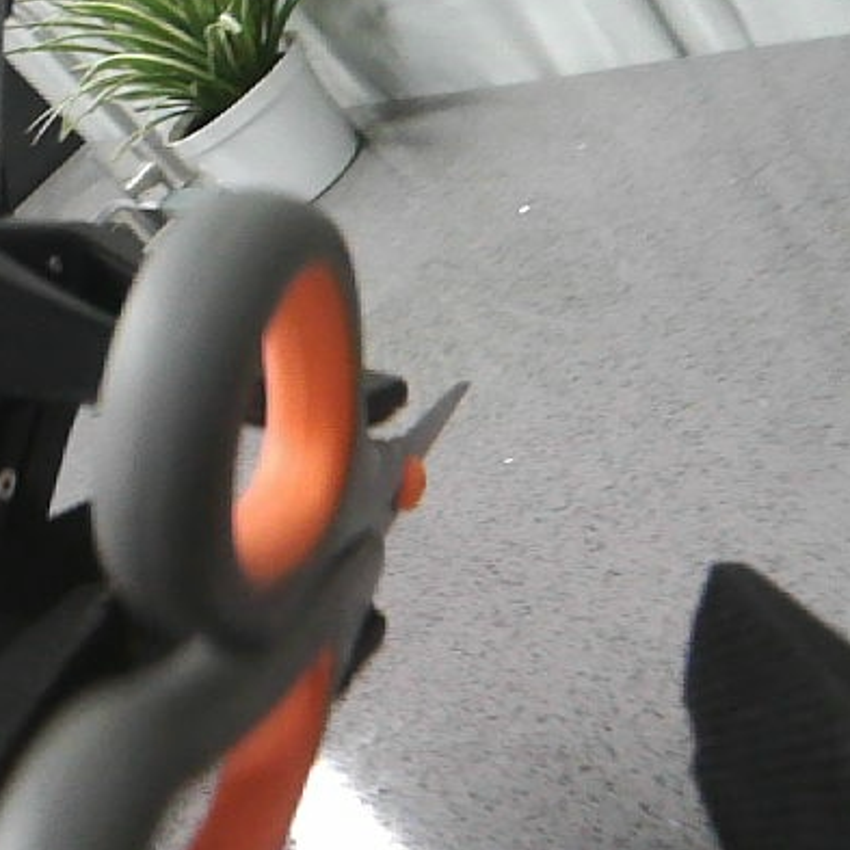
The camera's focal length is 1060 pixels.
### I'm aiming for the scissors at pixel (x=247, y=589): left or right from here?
Left

